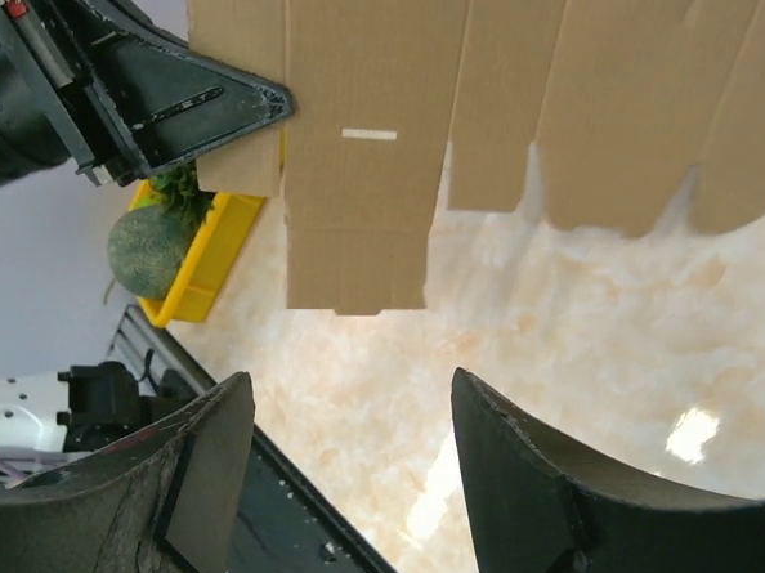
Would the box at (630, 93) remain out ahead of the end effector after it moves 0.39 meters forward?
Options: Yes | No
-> No
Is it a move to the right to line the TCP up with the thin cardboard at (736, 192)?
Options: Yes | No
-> Yes
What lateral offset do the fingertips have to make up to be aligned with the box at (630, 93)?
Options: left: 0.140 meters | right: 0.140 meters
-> right: 0.140 meters
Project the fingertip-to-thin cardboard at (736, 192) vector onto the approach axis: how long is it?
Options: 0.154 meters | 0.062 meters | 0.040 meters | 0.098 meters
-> 0.154 meters
